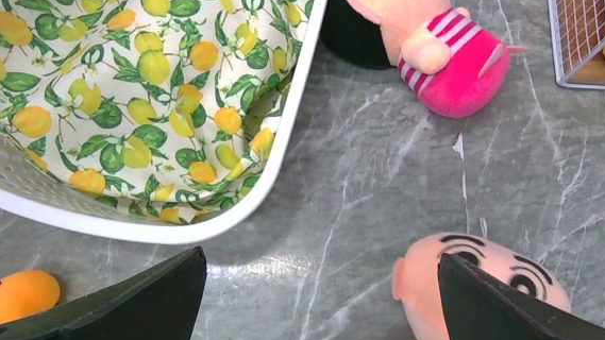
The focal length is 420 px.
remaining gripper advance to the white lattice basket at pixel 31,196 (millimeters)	106
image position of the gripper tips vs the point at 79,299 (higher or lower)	higher
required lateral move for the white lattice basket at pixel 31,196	left
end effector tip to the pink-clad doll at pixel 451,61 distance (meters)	0.248
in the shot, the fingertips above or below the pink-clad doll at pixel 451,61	below
